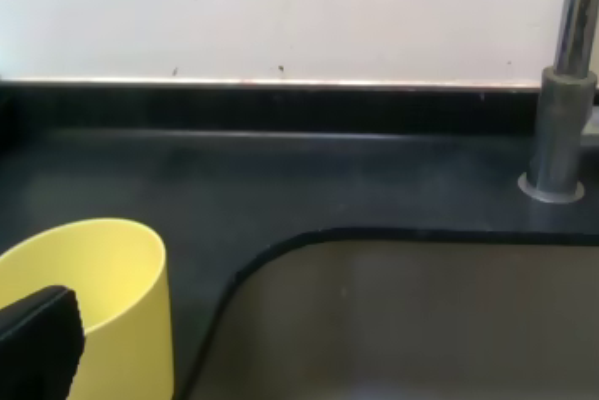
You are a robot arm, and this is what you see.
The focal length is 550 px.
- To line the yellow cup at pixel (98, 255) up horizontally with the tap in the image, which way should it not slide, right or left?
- Left.
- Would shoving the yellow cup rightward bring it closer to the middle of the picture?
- Yes.
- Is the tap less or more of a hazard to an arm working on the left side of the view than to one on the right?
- Less.
